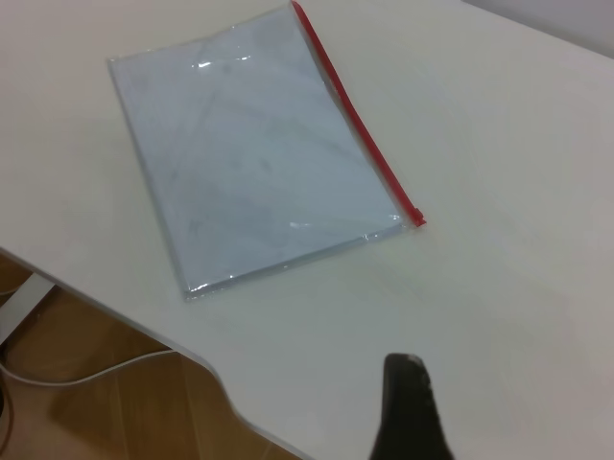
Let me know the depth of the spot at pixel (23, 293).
About 133.6 cm

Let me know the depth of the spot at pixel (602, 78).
About 69.0 cm

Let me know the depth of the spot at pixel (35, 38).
About 67.1 cm

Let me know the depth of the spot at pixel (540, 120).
About 64.7 cm

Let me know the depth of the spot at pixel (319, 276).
About 52.8 cm

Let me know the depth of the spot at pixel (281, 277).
About 52.5 cm

